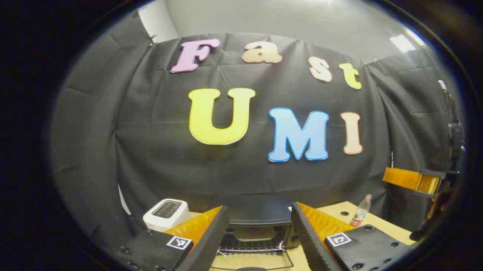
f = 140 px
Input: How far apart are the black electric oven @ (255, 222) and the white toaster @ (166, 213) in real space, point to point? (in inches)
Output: roughly 14.0 in
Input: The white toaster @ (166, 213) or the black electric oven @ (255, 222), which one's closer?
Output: the black electric oven
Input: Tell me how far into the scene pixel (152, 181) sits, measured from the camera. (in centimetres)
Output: roughly 66.6 cm
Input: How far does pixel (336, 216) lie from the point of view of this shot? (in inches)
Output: roughly 20.0 in
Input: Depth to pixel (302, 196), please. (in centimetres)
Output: roughly 68.1 cm
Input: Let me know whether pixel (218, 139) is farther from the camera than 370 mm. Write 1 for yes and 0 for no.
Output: 1
